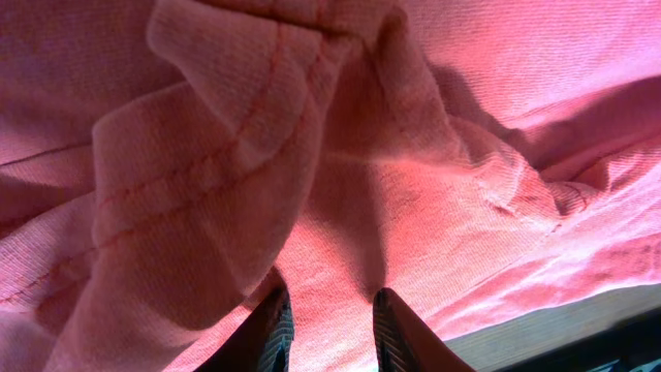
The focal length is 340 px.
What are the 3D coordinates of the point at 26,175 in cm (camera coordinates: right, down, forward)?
(-6.4, -0.3, 6.9)

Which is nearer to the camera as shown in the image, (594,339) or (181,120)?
(181,120)

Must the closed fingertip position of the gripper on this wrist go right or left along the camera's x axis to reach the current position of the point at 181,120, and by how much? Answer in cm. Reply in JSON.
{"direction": "left", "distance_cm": 2.9}

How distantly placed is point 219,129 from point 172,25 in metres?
0.02

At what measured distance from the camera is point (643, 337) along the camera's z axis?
0.913ft

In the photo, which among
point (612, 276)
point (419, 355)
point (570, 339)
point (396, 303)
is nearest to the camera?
point (419, 355)

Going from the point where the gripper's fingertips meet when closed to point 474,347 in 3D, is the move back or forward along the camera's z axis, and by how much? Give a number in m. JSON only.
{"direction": "forward", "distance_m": 0.128}

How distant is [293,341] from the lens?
0.410ft

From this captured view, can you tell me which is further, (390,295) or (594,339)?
(594,339)

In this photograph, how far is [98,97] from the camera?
0.06 m

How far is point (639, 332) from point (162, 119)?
0.39 metres

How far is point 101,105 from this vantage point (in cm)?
6.5

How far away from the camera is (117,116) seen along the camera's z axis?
0.07 m

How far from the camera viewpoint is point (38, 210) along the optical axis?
0.07 m

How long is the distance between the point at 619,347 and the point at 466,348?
0.528 feet

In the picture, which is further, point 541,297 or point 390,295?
point 541,297

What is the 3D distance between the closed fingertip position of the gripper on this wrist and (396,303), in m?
0.02

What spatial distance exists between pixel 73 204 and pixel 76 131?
0.02 meters

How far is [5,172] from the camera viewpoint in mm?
68

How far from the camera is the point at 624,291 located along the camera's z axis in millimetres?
238

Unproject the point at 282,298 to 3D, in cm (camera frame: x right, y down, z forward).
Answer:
(-1.3, 2.9, 8.6)

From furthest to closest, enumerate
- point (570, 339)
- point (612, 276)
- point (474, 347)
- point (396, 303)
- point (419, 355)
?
point (570, 339)
point (474, 347)
point (612, 276)
point (396, 303)
point (419, 355)

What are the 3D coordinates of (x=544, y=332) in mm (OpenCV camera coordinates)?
(155, 106, 243)

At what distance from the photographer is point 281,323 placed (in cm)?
8.4

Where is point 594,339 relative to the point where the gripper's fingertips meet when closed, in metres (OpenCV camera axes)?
(0.221, 0.095, 0.185)

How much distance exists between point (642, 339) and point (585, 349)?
0.05 meters
